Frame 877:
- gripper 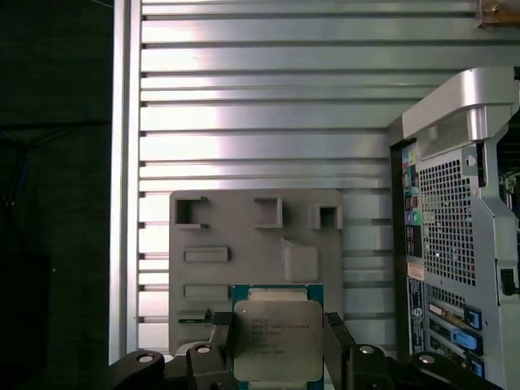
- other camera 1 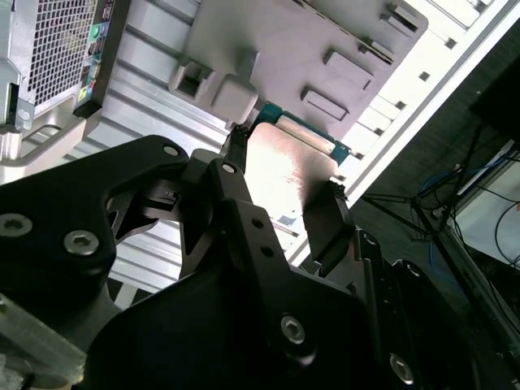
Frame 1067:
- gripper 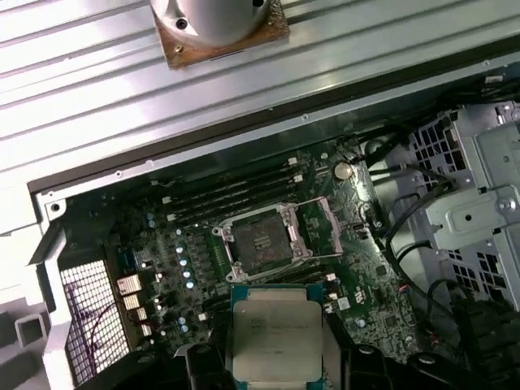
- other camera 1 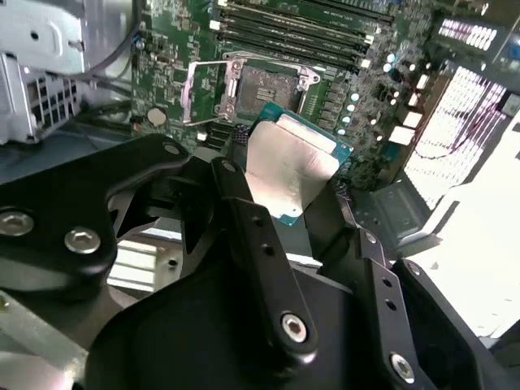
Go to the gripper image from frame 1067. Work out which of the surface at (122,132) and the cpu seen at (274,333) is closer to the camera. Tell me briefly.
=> the cpu seen at (274,333)
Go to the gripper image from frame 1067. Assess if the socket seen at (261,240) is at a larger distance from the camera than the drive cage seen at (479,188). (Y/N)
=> Y.
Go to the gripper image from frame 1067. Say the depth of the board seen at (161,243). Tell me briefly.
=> About 0.372 m.
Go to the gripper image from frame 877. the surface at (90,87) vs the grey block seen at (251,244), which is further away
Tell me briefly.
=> The surface at (90,87) sits farther back.
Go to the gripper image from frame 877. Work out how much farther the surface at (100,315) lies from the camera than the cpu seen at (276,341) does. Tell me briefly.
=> Close to 1.069 m.
